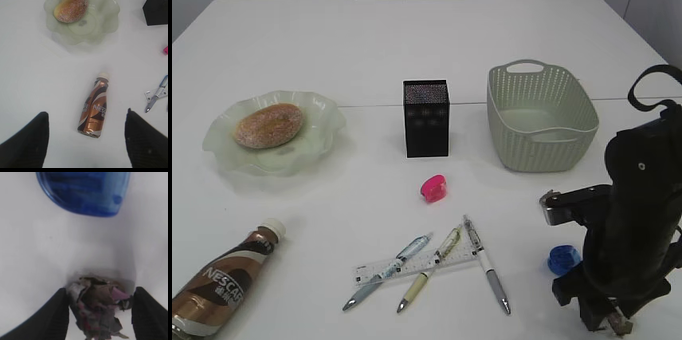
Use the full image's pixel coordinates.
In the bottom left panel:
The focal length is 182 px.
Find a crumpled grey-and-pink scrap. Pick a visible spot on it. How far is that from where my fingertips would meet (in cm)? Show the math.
Where the fingertips would meet: pixel (99, 292), depth ≈ 12.1 cm
Crumpled grey-and-pink scrap: pixel (100, 316), depth ≈ 10.2 cm
Ahead = object depth − fingertip depth = 10.2 − 12.1 = -1.9 cm
Right of the fingertips ≈ 0.1 cm
Down from the fingertips ≈ 0.9 cm
Straight-line distance = √(ahead² + right² + down²) = √((-1.9)² + 0.1² + 0.9²) = 2.1 cm
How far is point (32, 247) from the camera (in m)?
0.11
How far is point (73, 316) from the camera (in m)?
0.14
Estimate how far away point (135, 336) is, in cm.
10.9
